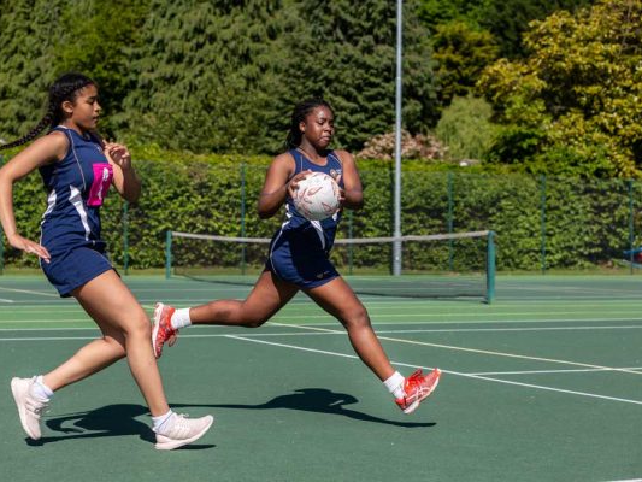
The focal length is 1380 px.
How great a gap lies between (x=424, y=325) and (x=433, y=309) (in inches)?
133

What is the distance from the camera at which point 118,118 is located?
61738mm

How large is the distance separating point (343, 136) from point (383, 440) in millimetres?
47043

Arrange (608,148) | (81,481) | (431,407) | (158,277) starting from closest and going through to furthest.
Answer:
1. (81,481)
2. (431,407)
3. (158,277)
4. (608,148)

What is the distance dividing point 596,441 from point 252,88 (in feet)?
171

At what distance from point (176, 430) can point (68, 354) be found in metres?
5.53

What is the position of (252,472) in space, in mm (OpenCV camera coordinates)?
(-319, 1077, 6402)

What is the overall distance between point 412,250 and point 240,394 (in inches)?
942

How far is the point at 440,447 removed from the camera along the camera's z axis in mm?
7200

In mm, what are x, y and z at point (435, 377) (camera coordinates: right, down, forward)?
(657, 785, 7919)

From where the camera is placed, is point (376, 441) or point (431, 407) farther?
point (431, 407)

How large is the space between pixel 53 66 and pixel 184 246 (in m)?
39.0

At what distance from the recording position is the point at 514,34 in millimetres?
72451

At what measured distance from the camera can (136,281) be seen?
1095 inches

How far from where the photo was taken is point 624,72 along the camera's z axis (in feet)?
149

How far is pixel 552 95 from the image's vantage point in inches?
1826

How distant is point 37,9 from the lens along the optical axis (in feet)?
244

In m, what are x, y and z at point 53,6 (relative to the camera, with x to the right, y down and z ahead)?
(-14.24, -12.47, 73.36)

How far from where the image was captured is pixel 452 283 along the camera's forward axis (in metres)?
28.0

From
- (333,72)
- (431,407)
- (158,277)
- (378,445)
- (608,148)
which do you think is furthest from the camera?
(333,72)

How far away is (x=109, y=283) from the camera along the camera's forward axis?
22.6 feet

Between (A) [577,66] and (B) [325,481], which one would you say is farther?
(A) [577,66]

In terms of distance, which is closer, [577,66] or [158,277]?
[158,277]
